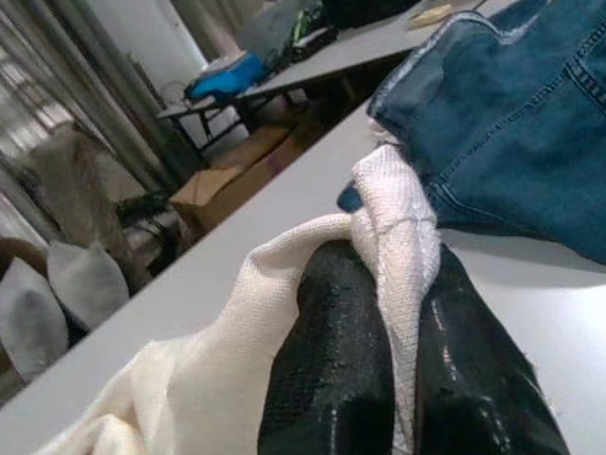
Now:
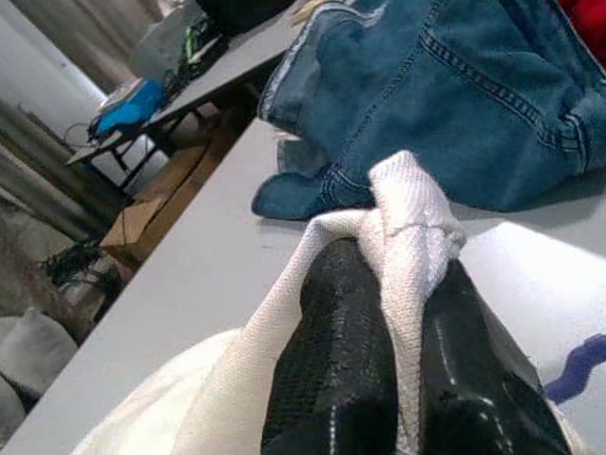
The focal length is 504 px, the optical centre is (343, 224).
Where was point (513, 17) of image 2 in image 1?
out of view
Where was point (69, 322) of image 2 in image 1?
[126, 265]
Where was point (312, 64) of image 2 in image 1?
[435, 71]
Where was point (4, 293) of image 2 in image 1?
[76, 223]
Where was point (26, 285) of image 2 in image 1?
[97, 221]
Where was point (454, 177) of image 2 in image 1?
[572, 220]
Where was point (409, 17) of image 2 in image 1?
[558, 43]
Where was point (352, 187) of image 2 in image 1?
[454, 205]
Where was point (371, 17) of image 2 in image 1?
[509, 36]
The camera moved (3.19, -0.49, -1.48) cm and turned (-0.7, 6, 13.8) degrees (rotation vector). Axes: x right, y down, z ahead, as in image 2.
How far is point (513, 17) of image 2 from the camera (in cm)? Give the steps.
Match in image 1: out of view, so can't triangulate
Estimated depth ≈ 34.9 cm
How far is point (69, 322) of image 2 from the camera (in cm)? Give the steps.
Match in image 1: (126, 265)
Lens distortion: small
Without the rotation = (126, 265) rotated by (0.7, -6, -13.8) degrees = (78, 320)
Parallax in x = 78 - 69 = 9 px, too small to triangulate
Estimated depth ≈ 126.8 cm
